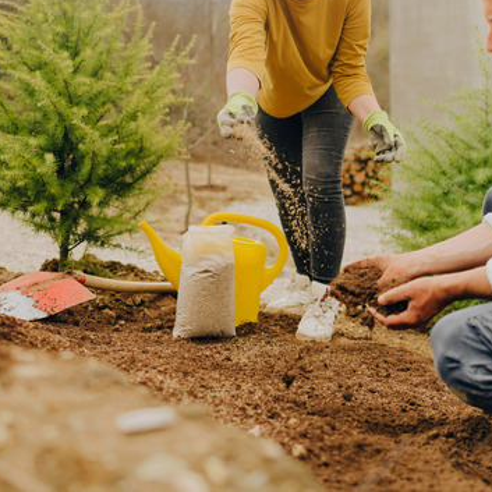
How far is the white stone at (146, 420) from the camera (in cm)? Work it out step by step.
Opposite edges: (115, 424), (177, 415)
Physical size ≈ 8.9 cm
Size in the image = √((177 − 115)² + (424 − 415)²) = 63 px
Focal length ≈ 680 px
Distance from the camera = focal length × physical size / size in the image = 680 × 8.9 / 63 = 96.1 cm
